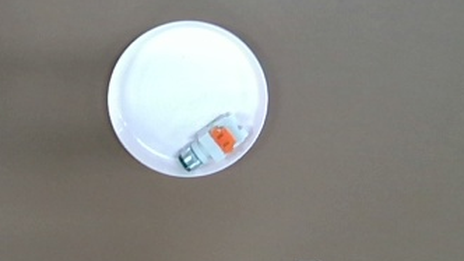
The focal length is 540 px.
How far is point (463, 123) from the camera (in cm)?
64.1
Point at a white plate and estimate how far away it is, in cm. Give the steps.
Position in the image: (186, 74)
Opposite edges: (132, 43), (243, 154)
Apparent size = √((243 − 132)² + (154 − 43)²) = 157 px
True size ≈ 18.3 cm
Depth = focal length × true size ÷ apparent size = 540 × 18.3 ÷ 157 = 62.9 cm
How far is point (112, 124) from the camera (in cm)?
63.0
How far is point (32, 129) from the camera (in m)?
0.654
